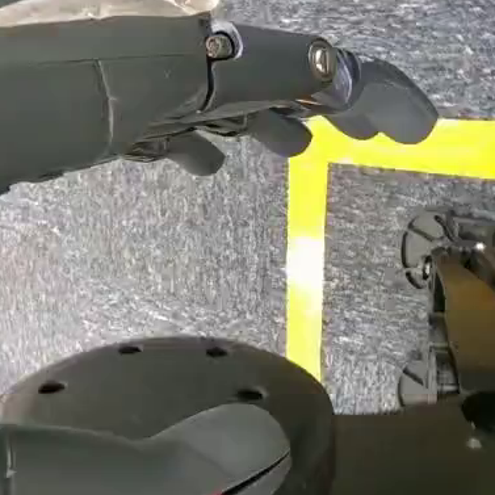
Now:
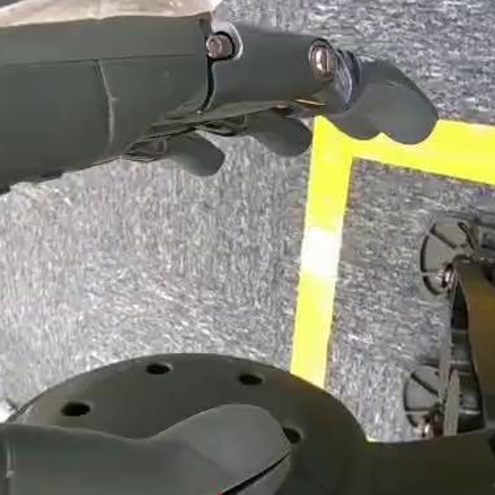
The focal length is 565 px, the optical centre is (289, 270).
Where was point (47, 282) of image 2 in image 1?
[42, 314]
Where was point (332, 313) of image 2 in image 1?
[322, 317]
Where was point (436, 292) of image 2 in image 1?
[419, 285]
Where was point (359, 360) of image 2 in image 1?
[352, 361]
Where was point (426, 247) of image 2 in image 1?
[405, 243]
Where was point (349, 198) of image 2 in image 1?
[329, 203]
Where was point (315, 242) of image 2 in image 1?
[300, 248]
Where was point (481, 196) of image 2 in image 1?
[454, 188]
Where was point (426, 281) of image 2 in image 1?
[408, 277]
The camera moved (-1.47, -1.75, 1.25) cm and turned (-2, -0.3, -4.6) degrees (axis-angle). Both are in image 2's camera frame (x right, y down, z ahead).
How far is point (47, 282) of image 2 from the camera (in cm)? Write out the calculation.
In image 1: (42, 314)
Lens distortion: small
With the camera's turn undone = (42, 314) rotated by (2, 0.3, 4.6) degrees = (44, 274)
Shift in y = 274 − 282 = -8 px, too small to triangulate
Depth ≈ 131.6 cm
